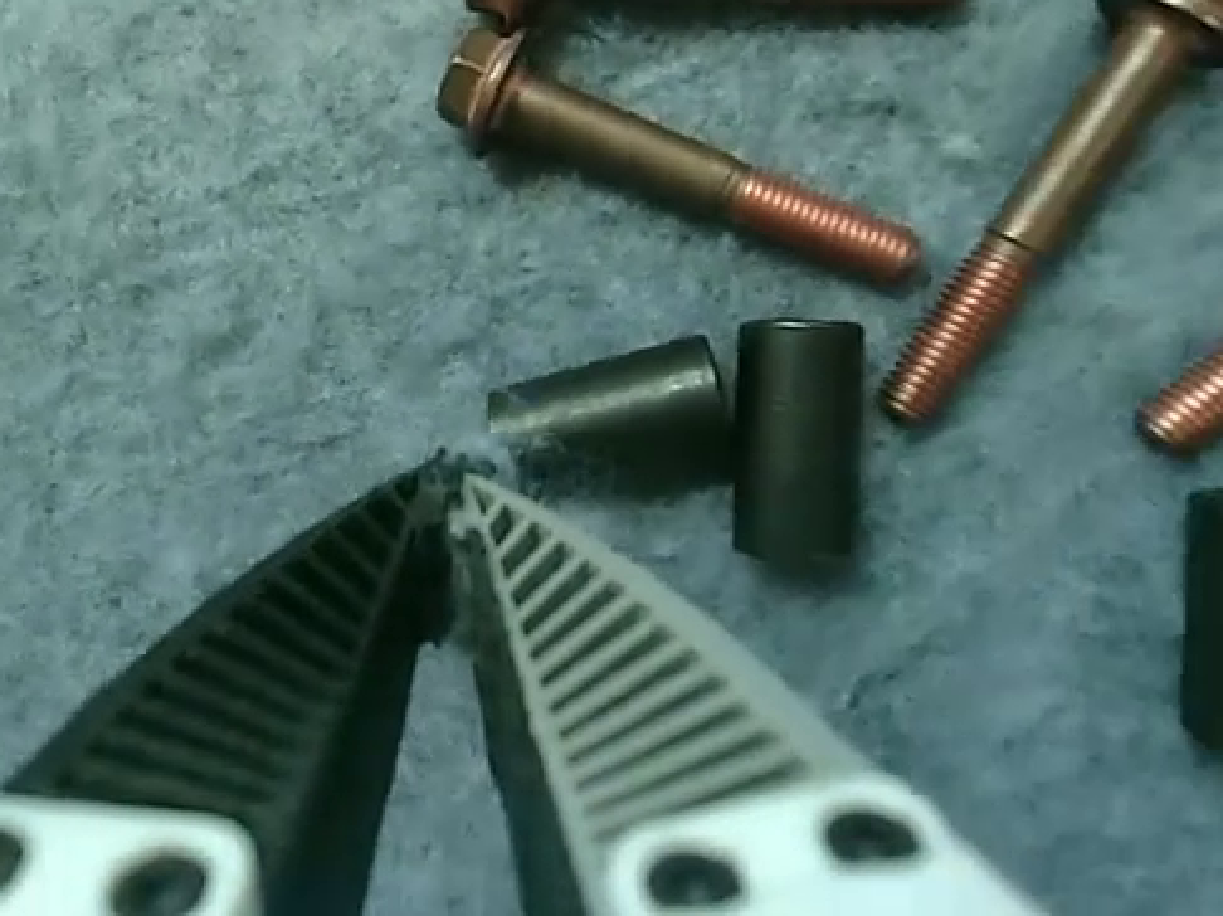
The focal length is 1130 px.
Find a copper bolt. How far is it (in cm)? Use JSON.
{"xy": [494, 99], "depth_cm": 16.9}
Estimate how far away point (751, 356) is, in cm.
16.4
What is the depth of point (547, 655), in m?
0.10
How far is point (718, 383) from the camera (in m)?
0.17
